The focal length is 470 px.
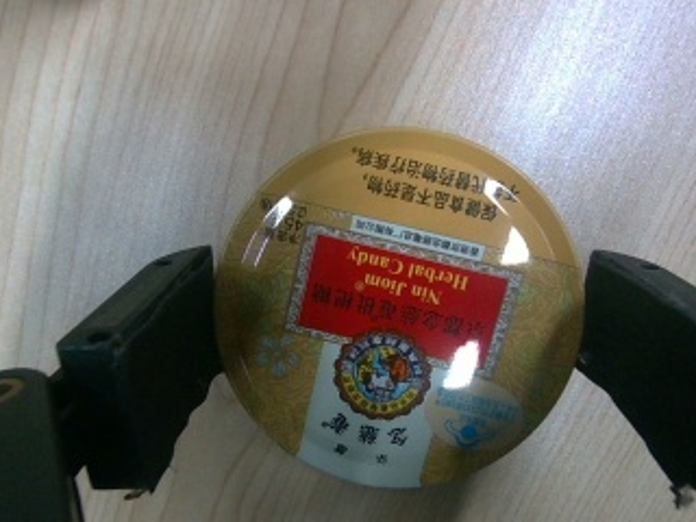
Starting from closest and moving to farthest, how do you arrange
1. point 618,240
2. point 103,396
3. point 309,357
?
point 103,396, point 309,357, point 618,240

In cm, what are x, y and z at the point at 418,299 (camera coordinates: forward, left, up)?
(8.1, -1.2, -0.7)

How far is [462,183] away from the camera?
7.8 centimetres

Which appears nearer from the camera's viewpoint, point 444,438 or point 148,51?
point 444,438

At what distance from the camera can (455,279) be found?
80 millimetres

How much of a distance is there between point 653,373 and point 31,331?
0.446 ft

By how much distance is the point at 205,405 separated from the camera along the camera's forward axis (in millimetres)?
118

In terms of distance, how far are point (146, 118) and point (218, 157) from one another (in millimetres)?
19

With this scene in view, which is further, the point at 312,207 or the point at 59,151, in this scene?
the point at 59,151

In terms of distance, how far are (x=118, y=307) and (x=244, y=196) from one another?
0.149 feet

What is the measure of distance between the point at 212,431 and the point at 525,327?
8.2 cm

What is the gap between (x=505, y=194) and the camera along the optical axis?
7.8 centimetres

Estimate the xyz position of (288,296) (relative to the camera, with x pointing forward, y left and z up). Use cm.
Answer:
(8.3, 1.0, -0.6)

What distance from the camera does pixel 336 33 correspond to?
103 mm

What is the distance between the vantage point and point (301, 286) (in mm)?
82

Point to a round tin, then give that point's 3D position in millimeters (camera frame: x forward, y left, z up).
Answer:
[399,316], at (82, -9, -10)

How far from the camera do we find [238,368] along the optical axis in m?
0.087

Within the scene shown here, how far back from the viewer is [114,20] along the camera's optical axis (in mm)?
107
